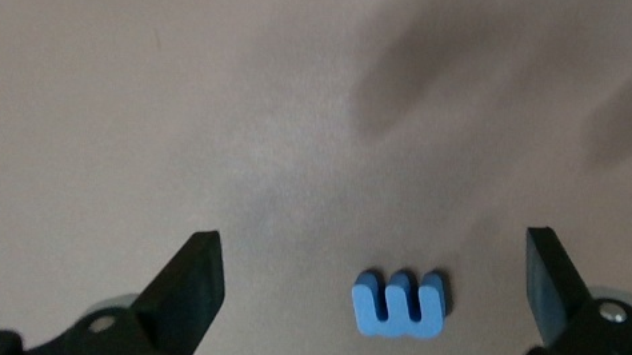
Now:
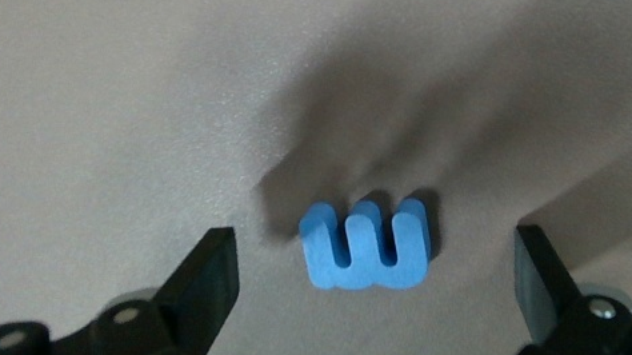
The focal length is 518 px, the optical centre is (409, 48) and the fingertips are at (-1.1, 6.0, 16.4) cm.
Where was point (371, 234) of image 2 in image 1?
[403, 298]
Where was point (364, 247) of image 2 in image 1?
[398, 307]
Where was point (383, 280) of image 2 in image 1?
[411, 332]
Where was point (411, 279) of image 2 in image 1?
[431, 332]
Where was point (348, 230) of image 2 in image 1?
[387, 294]
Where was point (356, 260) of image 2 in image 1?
[392, 317]
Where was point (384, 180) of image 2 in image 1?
[413, 259]
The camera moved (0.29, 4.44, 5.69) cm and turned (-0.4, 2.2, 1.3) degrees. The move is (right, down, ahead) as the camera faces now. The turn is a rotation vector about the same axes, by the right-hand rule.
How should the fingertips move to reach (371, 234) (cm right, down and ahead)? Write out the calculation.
Same point in image 1: (403, 298)
Lens distortion: small
With the camera's turn undone = (403, 298) rotated by (0.4, -2.2, -1.3) degrees = (389, 294)
Disparity in y = 294 - 234 = 60 px
Pixels from centre = 294 - 48 = 246 px
Depth = (focal length * move down - pixels from centre * move ahead) / disparity = (518 * 4.44 - 246 * 5.69) / 60 = (2299.92 - 1399.74) / 60 = 900.18 / 60 = 15.0 cm
Right of the camera = (x - centre x) * depth / focal length = (371 - 409) * 15.0 / 518 = -1.1 cm
Down from the camera = (y - centre y) * depth / focal length = (234 - 48) * 15.0 / 518 = 5.4 cm
From the fingertips = (right, down, depth) - fingertips = (-1.1, 5.4, 15.0) - (-1.1, 6.0, 16.4) = (0.0, -0.6, -1.4) cm
Between the fingers? yes
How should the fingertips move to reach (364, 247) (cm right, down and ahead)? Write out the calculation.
Same point in image 1: (398, 307)
Lens distortion: small
With the camera's turn undone = (398, 307) rotated by (0.4, -2.2, -1.3) degrees = (384, 303)
Disparity in y = 303 - 247 = 56 px
Pixels from centre = 303 - 48 = 255 px
Depth = (focal length * move down - pixels from centre * move ahead) / disparity = (518 * 4.44 - 255 * 5.69) / 56 = (2299.92 - 1450.95) / 56 = 848.97 / 56 = 15.2 cm
Right of the camera = (x - centre x) * depth / focal length = (364 - 409) * 15.2 / 518 = -1.3 cm
Down from the camera = (y - centre y) * depth / focal length = (247 - 48) * 15.2 / 518 = 5.8 cm
From the fingertips = (right, down, depth) - fingertips = (-1.3, 5.8, 15.2) - (-1.1, 6.0, 16.4) = (-0.2, -0.2, -1.2) cm
Between the fingers? yes
